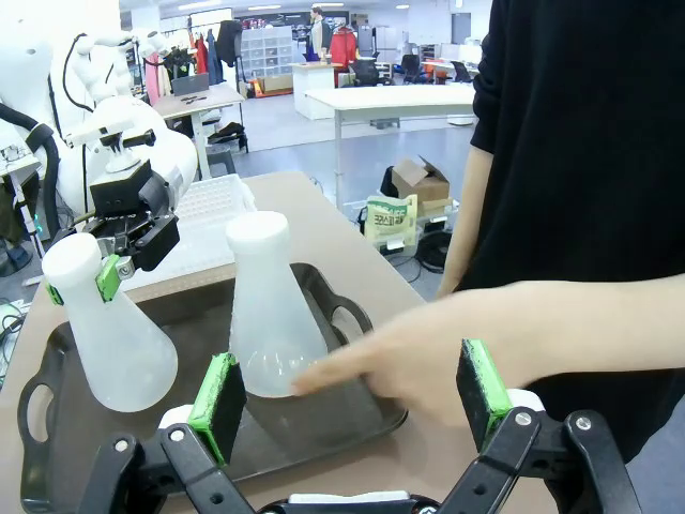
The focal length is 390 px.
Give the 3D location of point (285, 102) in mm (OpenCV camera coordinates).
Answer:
(-1015, -2845, 6273)

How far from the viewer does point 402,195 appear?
88.69 inches

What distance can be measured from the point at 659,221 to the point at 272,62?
6.328 meters

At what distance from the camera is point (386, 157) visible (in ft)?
12.416

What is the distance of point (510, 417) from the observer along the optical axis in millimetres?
86

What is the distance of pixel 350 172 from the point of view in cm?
343.0

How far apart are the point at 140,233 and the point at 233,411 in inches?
10.75

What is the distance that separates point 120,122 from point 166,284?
288 mm

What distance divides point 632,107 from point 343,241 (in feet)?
1.552

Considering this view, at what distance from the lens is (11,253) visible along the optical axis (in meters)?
2.294

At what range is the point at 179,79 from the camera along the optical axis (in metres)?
2.600

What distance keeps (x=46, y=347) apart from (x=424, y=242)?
1.971 metres

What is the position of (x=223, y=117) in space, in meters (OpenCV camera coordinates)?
(-1.576, -1.949, 4.655)

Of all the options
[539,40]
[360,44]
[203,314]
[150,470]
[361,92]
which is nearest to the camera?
[150,470]

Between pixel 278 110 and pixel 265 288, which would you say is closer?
pixel 265 288

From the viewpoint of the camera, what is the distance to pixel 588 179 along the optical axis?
0.887 ft

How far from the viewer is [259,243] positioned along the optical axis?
288 mm

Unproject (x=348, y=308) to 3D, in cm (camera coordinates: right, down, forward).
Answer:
(0.5, 4.7, 42.7)

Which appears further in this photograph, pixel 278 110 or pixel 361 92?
pixel 278 110

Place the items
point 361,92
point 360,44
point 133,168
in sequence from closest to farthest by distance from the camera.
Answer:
point 133,168 → point 361,92 → point 360,44

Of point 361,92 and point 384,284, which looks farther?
point 361,92

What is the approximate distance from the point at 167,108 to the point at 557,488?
264.5cm

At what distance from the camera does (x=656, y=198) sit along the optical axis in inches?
8.72
